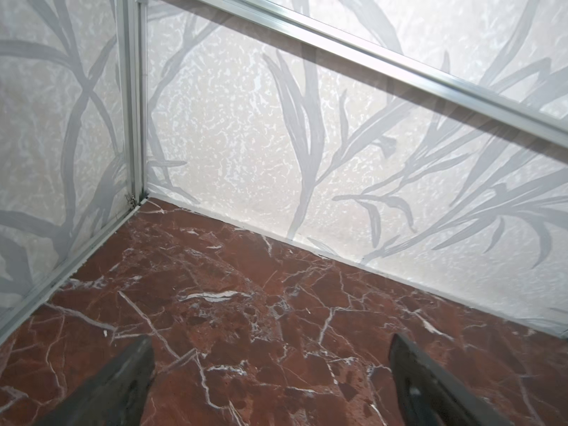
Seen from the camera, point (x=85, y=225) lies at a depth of 44.3 cm.
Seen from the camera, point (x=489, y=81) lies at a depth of 42.1 cm.
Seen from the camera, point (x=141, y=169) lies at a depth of 52.8 cm.
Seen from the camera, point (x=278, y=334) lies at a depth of 40.2 cm.
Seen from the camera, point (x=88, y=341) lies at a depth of 30.1 cm.
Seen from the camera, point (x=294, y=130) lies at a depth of 48.6 cm.
